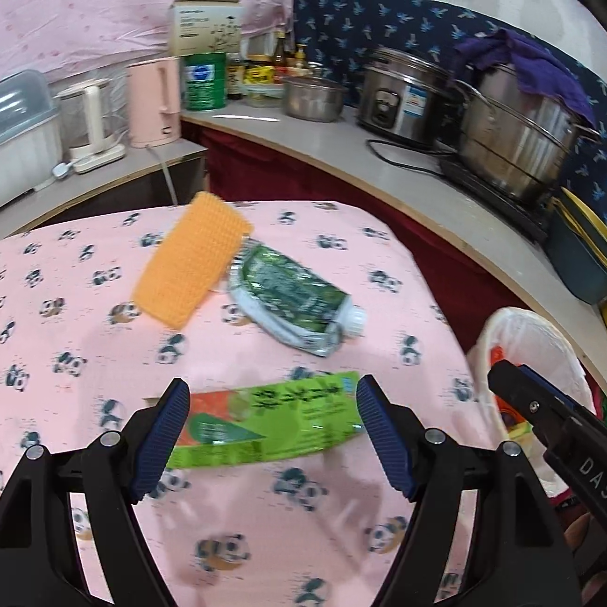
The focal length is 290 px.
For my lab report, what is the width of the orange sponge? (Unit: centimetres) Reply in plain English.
My estimate is 6.7 cm.
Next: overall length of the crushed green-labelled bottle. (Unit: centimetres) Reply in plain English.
Roughly 12.4 cm.
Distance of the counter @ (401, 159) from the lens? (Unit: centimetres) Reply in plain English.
Roughly 52.4 cm from the viewpoint.
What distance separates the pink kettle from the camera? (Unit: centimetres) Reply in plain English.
The camera is 53.9 cm from the pink kettle.
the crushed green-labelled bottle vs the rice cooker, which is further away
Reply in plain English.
Looks like the rice cooker.
